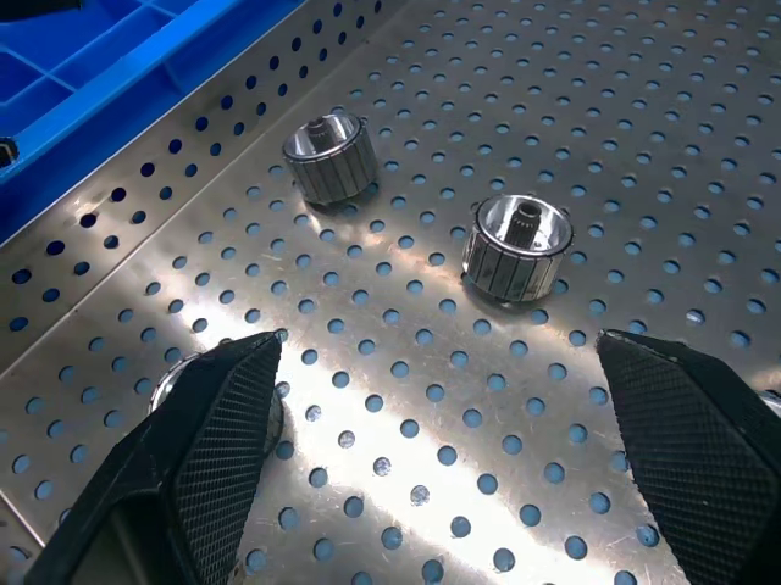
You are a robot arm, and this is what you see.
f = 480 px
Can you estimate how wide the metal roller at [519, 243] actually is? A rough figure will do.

About 3 centimeters across.

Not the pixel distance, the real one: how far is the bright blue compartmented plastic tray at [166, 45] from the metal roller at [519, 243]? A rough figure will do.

Approximately 16 centimeters.

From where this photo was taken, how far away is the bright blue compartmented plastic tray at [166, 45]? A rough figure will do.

Close to 19 centimeters.

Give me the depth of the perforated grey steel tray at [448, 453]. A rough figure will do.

17 centimeters or so.

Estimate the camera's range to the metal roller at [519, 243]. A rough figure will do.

It's 17 centimeters away.

